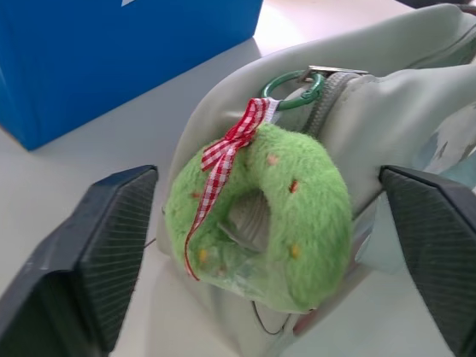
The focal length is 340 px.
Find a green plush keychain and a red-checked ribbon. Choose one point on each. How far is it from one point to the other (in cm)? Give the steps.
Green plush keychain: pixel (300, 267), depth ~ 8.8 cm
Red-checked ribbon: pixel (218, 156), depth ~ 10.7 cm
Gap in the image plane ~ 3.7 cm
Depth gap = 10.7 - 8.8 = 1.9 cm
Distance = sqrt(gap in the image plane**2 + depth gap**2) = sqrt(3.7**2 + 1.9**2) = 4.2 cm
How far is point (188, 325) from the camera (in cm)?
19.8
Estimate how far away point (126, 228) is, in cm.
7.7
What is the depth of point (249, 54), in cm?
42.2
